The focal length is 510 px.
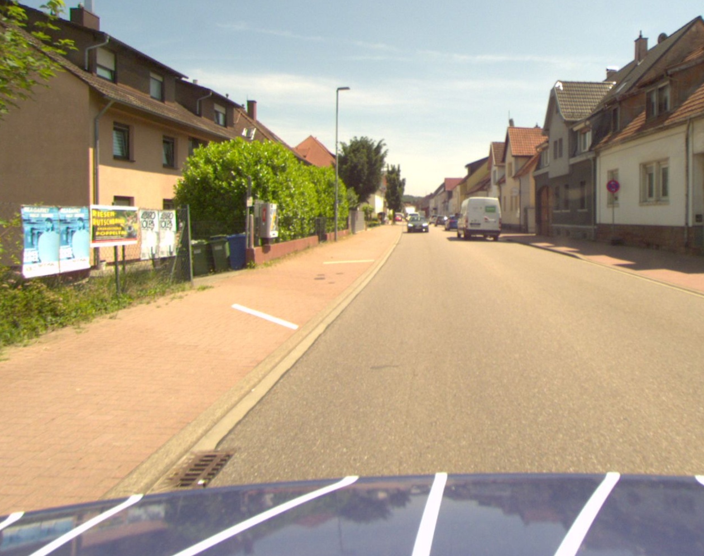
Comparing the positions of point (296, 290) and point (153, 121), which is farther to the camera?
point (153, 121)

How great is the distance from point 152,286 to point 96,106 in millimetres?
11569

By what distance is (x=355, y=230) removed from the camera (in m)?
38.3

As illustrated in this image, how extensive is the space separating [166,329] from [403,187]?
212ft

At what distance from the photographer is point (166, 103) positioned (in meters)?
24.0

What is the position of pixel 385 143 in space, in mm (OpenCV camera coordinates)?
(2748, -10142, 37402)

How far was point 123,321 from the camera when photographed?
8.47m

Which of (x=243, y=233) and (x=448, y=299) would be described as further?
(x=243, y=233)

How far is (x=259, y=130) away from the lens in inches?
1528

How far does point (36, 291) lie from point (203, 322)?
2124 millimetres

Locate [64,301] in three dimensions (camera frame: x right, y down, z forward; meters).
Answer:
(-3.70, 0.25, 7.66)

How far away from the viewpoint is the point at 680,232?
15.9m

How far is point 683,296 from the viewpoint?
30.4ft

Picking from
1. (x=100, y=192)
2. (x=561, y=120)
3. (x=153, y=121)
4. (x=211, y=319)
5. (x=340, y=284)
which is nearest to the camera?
(x=211, y=319)

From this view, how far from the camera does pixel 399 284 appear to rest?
39.8ft

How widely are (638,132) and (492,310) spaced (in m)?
14.7

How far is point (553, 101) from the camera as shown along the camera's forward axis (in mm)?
28441

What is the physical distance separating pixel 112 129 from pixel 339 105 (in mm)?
11119

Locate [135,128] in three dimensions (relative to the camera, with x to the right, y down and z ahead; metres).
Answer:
(-8.14, -5.92, 21.09)

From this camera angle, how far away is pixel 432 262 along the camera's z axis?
16.6 meters

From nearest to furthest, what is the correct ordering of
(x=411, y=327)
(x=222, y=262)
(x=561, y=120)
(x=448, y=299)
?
(x=411, y=327) → (x=448, y=299) → (x=222, y=262) → (x=561, y=120)

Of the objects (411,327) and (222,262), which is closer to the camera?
(411,327)

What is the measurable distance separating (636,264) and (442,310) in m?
9.20
